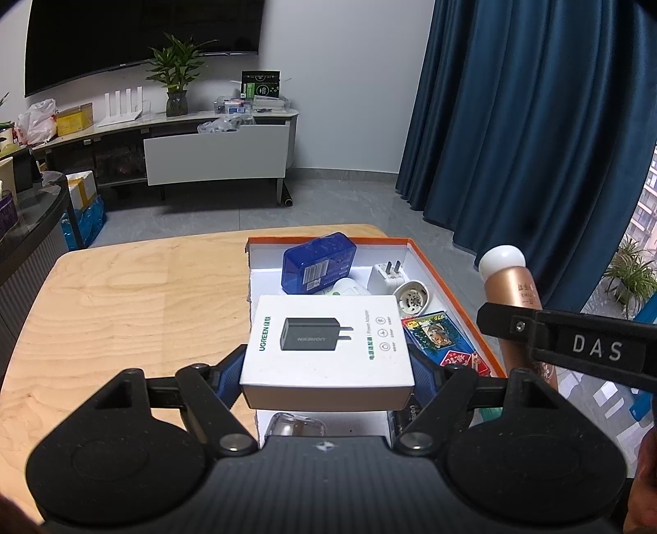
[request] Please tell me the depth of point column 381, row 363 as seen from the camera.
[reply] Point column 381, row 363 sits 12.6 cm from the camera.
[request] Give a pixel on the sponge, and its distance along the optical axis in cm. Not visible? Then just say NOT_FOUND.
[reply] NOT_FOUND
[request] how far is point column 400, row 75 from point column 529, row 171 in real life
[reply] Point column 529, row 171 and point column 400, row 75 sit about 98.1 cm from each other.
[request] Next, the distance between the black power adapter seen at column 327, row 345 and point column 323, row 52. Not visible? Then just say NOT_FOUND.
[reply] The actual distance between the black power adapter seen at column 327, row 345 and point column 323, row 52 is close to 167.8 cm.
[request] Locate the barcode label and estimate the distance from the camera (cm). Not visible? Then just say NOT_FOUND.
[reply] column 315, row 275, 35.3 cm
